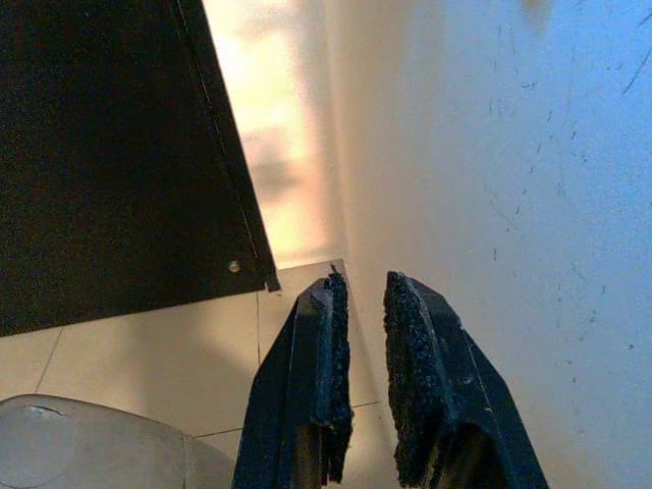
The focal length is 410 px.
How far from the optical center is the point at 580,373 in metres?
0.147

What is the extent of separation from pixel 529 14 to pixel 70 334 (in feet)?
3.981

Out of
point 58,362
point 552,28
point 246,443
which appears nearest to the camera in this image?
point 246,443

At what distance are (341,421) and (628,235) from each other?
10.2 centimetres

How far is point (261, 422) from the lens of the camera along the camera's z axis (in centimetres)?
6.9

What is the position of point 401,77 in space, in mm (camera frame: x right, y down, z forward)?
(60, -123, 319)

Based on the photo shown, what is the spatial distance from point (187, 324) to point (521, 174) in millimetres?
989

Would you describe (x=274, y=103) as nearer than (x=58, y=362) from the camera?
Yes

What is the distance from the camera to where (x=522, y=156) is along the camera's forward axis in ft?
0.548

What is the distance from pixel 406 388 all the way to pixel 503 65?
0.145 meters

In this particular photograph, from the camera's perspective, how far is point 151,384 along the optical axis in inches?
35.42

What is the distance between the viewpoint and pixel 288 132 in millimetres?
795

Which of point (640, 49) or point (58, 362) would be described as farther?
point (58, 362)

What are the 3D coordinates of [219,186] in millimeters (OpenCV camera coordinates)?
(-220, -102, 861)

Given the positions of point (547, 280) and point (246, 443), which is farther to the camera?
point (547, 280)

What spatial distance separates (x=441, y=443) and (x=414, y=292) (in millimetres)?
34

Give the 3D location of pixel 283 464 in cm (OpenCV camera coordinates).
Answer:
(-0.6, 3.6, 6.3)

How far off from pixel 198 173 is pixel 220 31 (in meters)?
0.281

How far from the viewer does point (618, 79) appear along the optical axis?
4.46 inches

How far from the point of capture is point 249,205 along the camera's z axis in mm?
899

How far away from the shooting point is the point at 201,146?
31.68 inches

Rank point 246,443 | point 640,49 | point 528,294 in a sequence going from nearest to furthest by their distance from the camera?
point 246,443 < point 640,49 < point 528,294

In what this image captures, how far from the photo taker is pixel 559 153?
14.3cm
